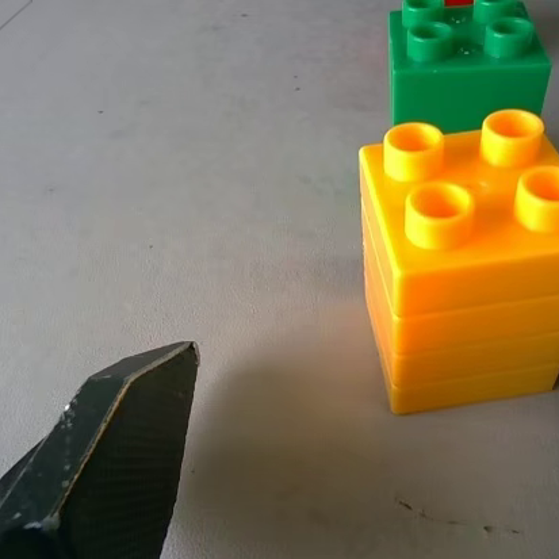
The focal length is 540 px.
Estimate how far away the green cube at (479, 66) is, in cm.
11.1
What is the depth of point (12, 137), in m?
0.171
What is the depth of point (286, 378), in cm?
10.7
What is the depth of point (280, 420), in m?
0.102
